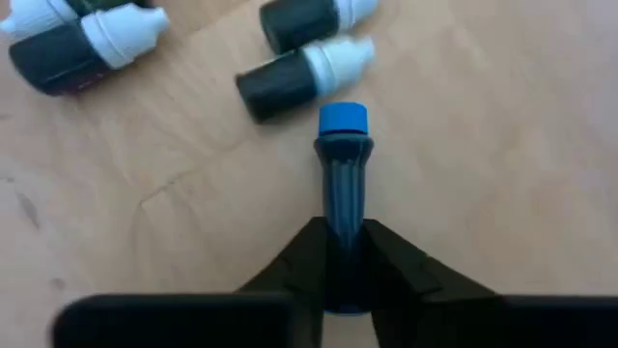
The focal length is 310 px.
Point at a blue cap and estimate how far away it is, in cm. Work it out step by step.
Pixel: (342, 115)
Opposite edges: (320, 119), (367, 117)
Size in the image = √((367 − 320)² + (119 − 117)²) = 47 px
Actual size ≈ 1.5 cm
Distance from the camera = focal length × actual size / size in the image = 310 × 1.5 / 47 = 9.9 cm
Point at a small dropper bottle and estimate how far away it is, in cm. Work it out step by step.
Pixel: (319, 69)
Opposite edges: (243, 100), (373, 48)
Size in the image = √((373 − 243)² + (100 − 48)²) = 140 px
Actual size ≈ 5.1 cm
Distance from the camera = focal length × actual size / size in the image = 310 × 5.1 / 140 = 11.3 cm
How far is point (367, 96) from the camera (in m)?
0.117
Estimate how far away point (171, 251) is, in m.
0.105
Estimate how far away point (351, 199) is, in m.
0.094
